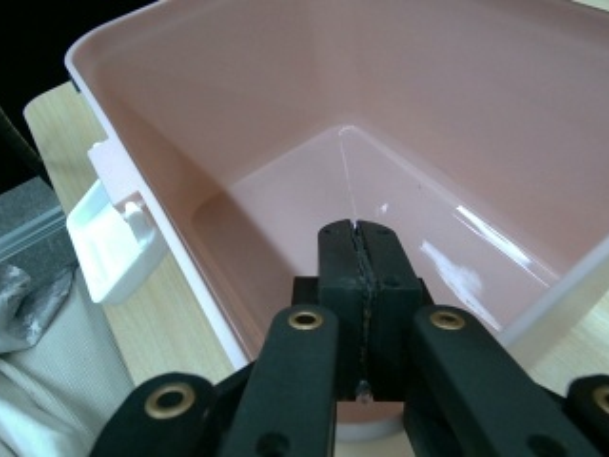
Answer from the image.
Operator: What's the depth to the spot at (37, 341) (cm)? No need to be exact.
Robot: 32 cm
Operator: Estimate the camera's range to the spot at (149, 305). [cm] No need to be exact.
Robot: 25 cm
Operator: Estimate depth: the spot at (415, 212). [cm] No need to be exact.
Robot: 25 cm
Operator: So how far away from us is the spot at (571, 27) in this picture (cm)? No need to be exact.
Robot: 15 cm
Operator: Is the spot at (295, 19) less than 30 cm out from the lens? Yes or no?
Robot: yes
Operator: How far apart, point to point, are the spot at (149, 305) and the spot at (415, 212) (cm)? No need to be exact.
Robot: 17 cm
